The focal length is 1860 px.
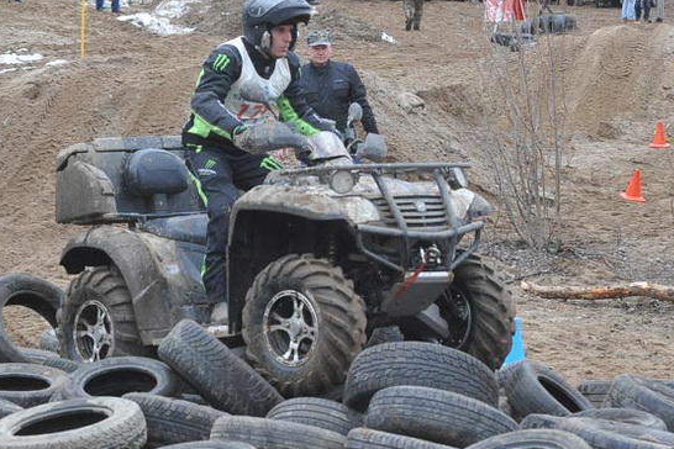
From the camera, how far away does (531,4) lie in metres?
19.4

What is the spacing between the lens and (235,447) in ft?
26.8

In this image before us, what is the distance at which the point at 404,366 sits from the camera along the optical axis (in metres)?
8.69

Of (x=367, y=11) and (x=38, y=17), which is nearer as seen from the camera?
(x=38, y=17)

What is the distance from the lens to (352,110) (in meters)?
10.9

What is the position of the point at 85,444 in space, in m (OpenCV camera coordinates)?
(-1.09, 0.96, 8.12)

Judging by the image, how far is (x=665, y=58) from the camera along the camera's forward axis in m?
35.7

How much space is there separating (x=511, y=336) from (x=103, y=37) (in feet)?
93.8

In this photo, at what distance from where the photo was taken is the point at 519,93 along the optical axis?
814 inches

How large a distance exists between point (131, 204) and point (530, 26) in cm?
884

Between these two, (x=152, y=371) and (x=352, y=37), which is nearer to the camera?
(x=152, y=371)

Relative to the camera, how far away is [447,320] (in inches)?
404

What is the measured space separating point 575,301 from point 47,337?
5463 millimetres

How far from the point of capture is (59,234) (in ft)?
65.8

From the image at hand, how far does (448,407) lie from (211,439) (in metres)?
1.10

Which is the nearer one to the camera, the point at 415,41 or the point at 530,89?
the point at 530,89

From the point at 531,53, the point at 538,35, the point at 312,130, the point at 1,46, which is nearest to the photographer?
the point at 312,130

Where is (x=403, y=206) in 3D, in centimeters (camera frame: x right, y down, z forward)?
(33, -9, 939)

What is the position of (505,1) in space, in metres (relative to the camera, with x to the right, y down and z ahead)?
(1.67, -2.21, 18.51)

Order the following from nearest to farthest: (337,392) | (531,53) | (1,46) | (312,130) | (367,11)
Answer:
1. (337,392)
2. (312,130)
3. (531,53)
4. (1,46)
5. (367,11)

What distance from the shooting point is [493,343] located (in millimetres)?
9957

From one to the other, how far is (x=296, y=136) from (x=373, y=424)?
7.00 ft

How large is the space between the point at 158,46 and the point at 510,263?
58.6ft
